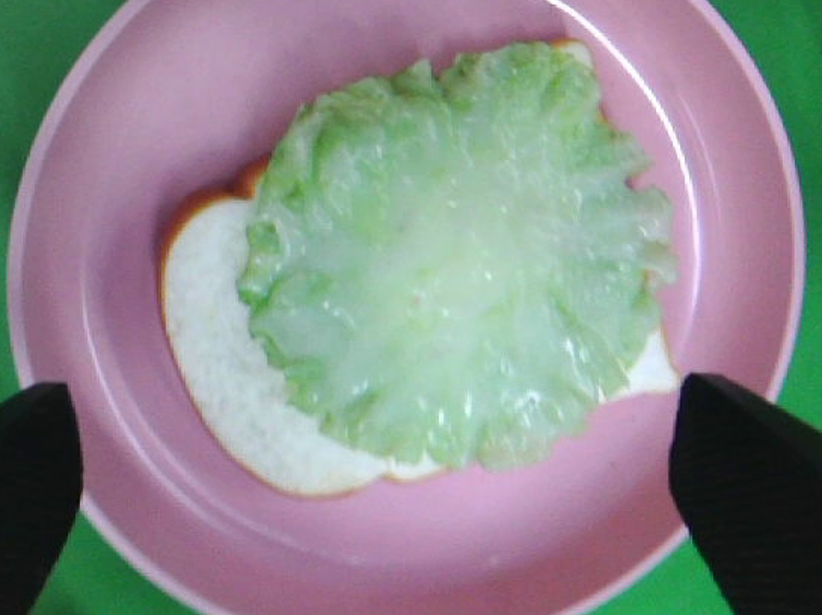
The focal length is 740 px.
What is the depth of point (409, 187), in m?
0.191
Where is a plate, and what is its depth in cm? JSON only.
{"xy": [122, 133], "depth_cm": 18.9}
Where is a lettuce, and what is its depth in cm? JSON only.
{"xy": [454, 253], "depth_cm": 19.5}
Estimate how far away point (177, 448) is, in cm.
20.8
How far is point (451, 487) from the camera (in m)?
0.228
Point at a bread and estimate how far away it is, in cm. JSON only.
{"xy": [228, 365], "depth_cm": 19.4}
